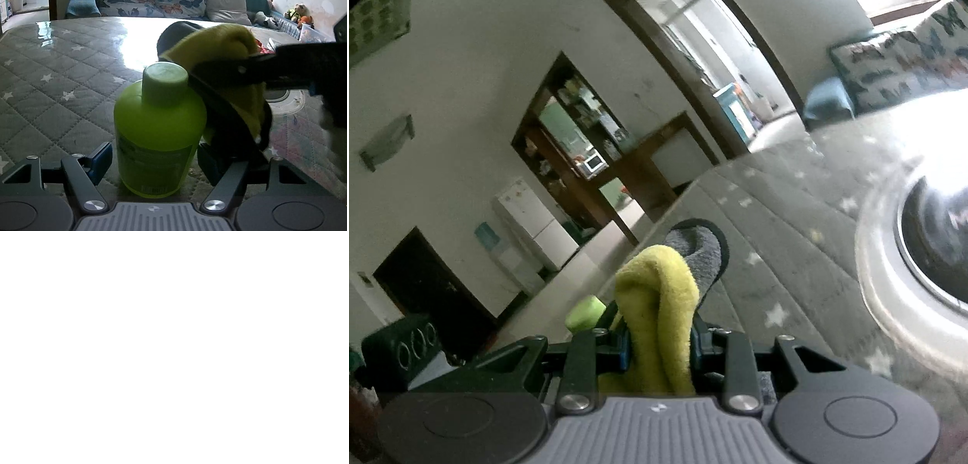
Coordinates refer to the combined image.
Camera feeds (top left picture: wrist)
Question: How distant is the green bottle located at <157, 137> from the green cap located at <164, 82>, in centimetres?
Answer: ~3 cm

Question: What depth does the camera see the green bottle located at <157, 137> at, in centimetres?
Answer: That's 12 cm.

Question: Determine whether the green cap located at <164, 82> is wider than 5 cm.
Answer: no

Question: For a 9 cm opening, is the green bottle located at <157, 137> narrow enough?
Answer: yes

